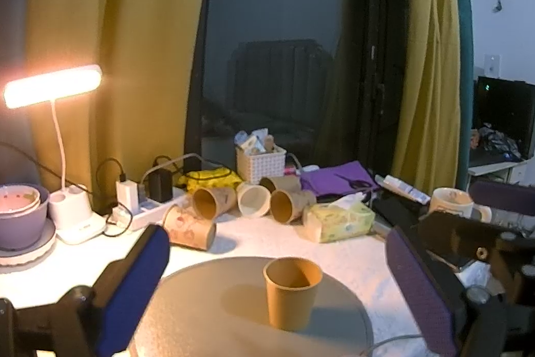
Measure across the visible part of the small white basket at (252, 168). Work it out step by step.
Real size ≈ 12.0 cm
Opposite edges: (237, 165), (285, 163)
Apparent size = √((285 − 237)² + (165 − 163)²) = 48 px
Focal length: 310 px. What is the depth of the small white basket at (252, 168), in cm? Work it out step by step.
Distance from the camera = focal length × real size / apparent size = 310 × 12.0 / 48 = 77.5 cm
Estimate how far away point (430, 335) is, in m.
0.076
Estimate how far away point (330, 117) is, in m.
1.377
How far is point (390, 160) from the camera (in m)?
1.319
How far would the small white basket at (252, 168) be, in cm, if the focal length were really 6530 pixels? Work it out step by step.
Distance from the camera = focal length × real size / apparent size = 6530 × 12.0 / 48 = 1632.5 cm
